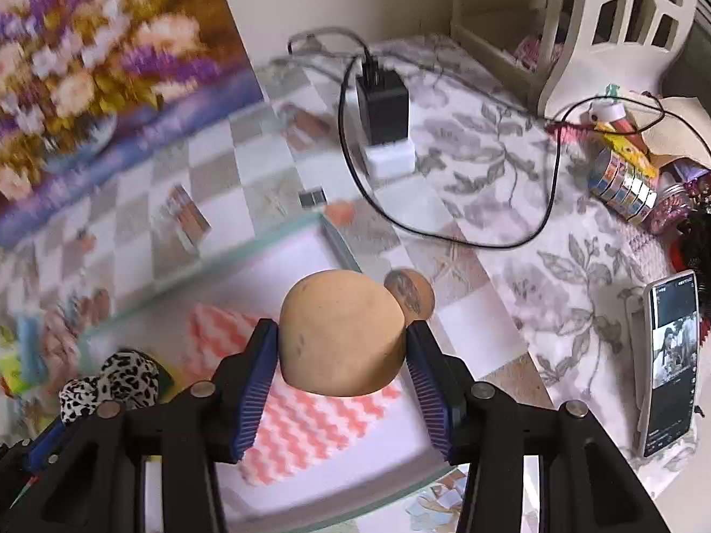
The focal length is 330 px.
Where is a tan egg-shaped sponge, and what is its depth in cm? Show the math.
Pixel: (340, 335)
Edge pixels: (342, 269), (342, 396)
Span in the image = 396 - 269 = 127 px
Actual span ~ 4.7 cm
Depth = focal length * actual span / span in the image = 330 * 4.7 / 127 = 12.2 cm
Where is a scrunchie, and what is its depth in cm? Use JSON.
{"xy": [109, 383], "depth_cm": 13.7}
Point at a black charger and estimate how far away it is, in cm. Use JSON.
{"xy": [381, 109], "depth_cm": 26.8}
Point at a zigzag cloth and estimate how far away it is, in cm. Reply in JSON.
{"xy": [311, 431], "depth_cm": 21.8}
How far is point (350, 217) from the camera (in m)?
0.314
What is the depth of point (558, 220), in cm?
27.7
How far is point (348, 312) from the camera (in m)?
0.115
